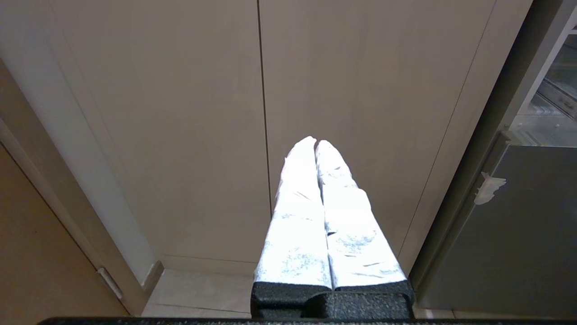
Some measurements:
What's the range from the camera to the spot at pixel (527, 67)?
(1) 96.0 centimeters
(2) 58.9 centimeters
2
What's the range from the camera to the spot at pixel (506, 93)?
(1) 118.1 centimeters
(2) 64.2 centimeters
2
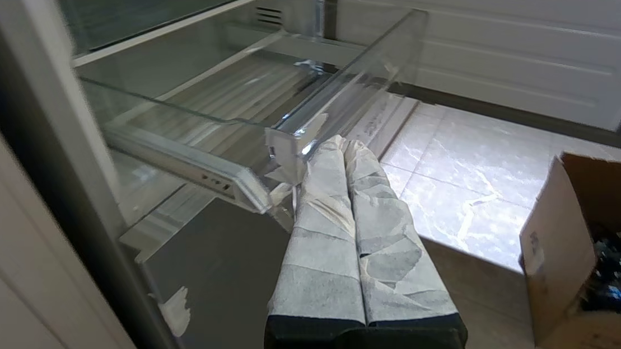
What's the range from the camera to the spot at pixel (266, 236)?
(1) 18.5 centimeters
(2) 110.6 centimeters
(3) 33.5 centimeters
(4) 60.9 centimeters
4
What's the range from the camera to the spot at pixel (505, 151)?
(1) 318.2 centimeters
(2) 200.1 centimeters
2
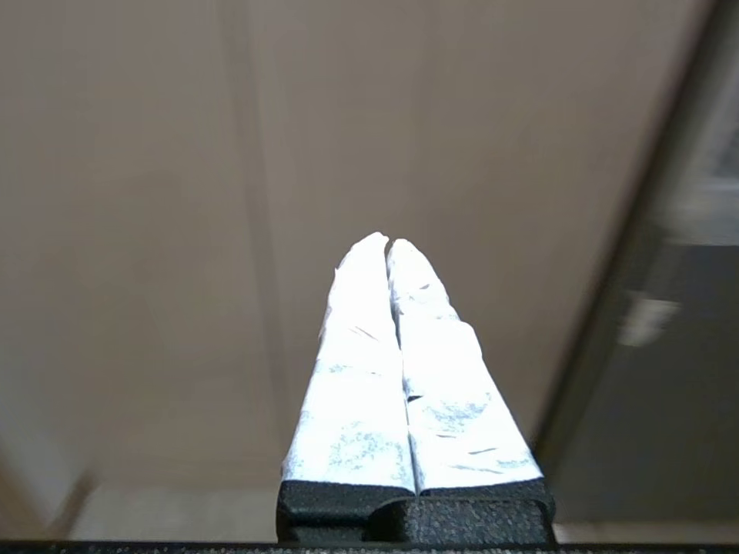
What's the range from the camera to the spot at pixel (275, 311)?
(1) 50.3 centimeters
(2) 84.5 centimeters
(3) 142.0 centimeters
2
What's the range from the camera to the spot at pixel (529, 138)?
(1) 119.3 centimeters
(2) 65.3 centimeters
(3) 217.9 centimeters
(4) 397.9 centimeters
2
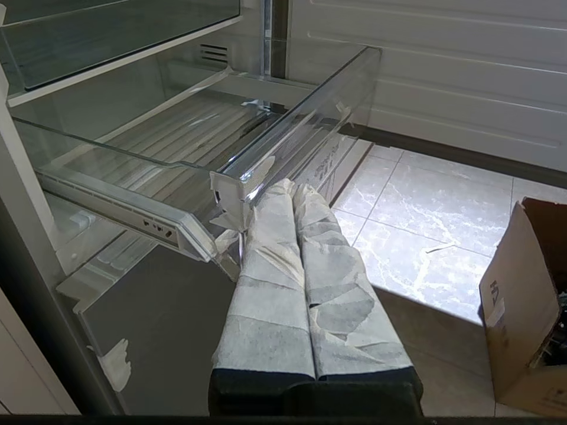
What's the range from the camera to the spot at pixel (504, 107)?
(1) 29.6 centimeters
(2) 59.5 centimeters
2
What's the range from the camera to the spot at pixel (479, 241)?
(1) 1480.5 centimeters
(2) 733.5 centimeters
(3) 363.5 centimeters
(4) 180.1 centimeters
4
